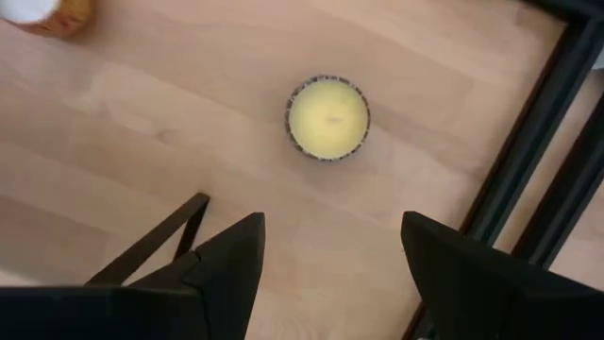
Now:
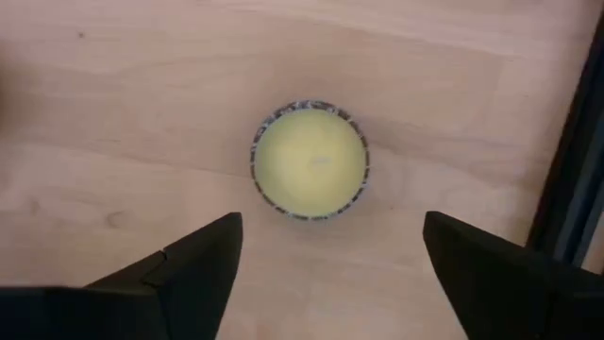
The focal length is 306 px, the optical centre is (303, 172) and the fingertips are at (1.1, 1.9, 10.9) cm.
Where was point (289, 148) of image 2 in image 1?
[316, 105]
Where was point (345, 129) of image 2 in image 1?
[358, 101]
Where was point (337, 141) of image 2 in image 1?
[350, 107]
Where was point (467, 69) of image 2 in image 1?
[447, 82]
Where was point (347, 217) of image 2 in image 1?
[341, 170]
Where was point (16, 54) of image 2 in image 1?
out of view
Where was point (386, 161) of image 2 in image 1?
[378, 136]
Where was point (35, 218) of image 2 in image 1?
[103, 121]
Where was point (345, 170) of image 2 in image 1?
[351, 129]
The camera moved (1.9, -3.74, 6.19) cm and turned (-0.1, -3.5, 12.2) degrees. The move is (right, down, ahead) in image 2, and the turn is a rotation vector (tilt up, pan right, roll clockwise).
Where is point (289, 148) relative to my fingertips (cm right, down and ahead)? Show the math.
In image 1: (316, 105)
Lens distortion: small
Without the rotation = (316, 105) rotated by (0.1, 3.5, -12.2) degrees = (320, 101)
Shift in y = 101 - 148 = -47 px
Pixels from centre = 101 - 172 = -71 px
Depth = (focal length · move down - pixels from centre · move ahead) / shift = (306 · (-3.74) - (-71) · 6.19) / (-47) = (-1144.44 - (-439.49)) / (-47) = -704.95 / (-47) = 15.0 cm
Right of the camera = (x - centre x) · depth / focal length = (289 - 303) · 15.0 / 306 = -0.7 cm
Down from the camera = (y - centre y) · depth / focal length = (148 - 172) · 15.0 / 306 = -1.2 cm
From the fingertips = (right, down, depth) - fingertips = (-0.7, -1.2, 15.0) - (1.1, 1.9, 10.9) = (-1.8, -3.1, 4.1) cm
Would closing now pinch that exact spot? no
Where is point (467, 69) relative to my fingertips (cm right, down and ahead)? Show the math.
In image 1: (447, 82)
Lens distortion: small
Without the rotation = (447, 82) rotated by (0.1, 3.5, -12.2) degrees = (447, 47)
Shift in y = 47 - 69 = -22 px
Pixels from centre = 47 - 172 = -125 px
Depth = (focal length · move down - pixels from centre · move ahead) / shift = (306 · (-3.74) - (-125) · 6.19) / (-22) = (-1144.44 - (-773.75)) / (-22) = -370.69 / (-22) = 16.8 cm
Right of the camera = (x - centre x) · depth / focal length = (467 - 303) · 16.8 / 306 = 9.0 cm
Down from the camera = (y - centre y) · depth / focal length = (69 - 172) · 16.8 / 306 = -5.7 cm
From the fingertips = (right, down, depth) - fingertips = (9.0, -5.7, 16.8) - (1.1, 1.9, 10.9) = (7.9, -7.6, 5.9) cm
Would closing now pinch that exact spot? no
